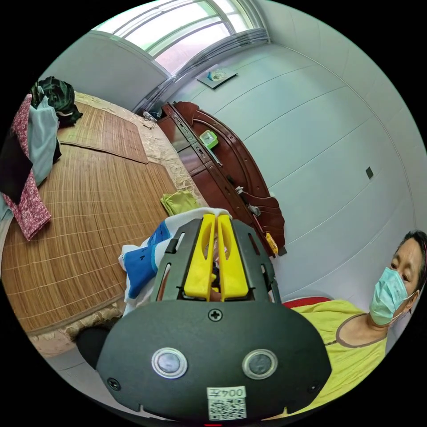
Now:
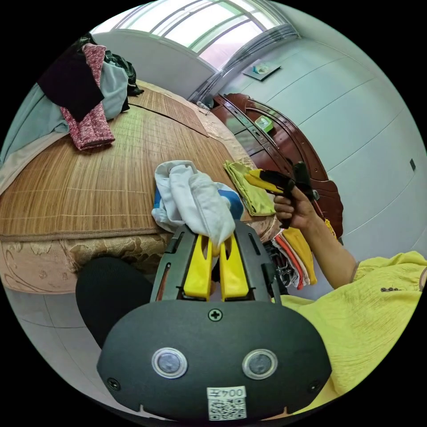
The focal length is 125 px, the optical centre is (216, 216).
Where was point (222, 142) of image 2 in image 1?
[163, 164]
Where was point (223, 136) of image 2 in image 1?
[165, 156]
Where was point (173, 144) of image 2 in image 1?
[105, 194]
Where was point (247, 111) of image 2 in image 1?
[194, 123]
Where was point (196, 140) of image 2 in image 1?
[132, 175]
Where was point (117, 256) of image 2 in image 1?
[91, 327]
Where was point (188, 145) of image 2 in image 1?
[122, 187]
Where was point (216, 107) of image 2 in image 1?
[163, 118]
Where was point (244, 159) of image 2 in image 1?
[185, 181]
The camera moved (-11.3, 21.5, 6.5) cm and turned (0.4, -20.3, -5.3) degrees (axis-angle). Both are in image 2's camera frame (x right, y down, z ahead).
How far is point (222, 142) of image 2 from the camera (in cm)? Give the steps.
Same point in image 1: (163, 164)
Lens distortion: too large to triangulate
Estimated depth ≈ 109.6 cm
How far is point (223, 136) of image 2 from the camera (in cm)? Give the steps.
Same point in image 1: (165, 156)
Lens distortion: too large to triangulate
Estimated depth ≈ 115.9 cm
